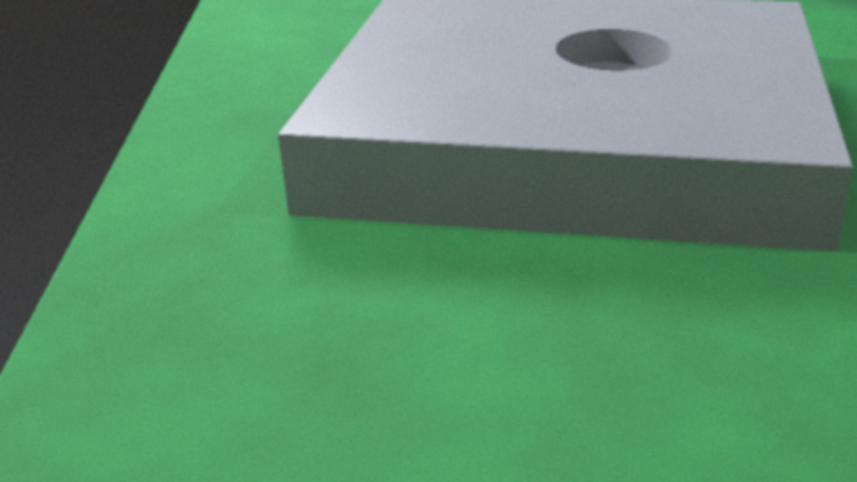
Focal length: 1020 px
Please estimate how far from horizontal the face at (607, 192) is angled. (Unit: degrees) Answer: 90
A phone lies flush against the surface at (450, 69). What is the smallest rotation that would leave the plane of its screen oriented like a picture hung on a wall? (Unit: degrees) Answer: 90
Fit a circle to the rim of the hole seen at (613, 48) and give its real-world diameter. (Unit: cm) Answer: 4.8
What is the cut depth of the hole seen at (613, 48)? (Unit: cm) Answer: 1.5
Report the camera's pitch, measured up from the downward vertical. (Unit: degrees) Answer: 59
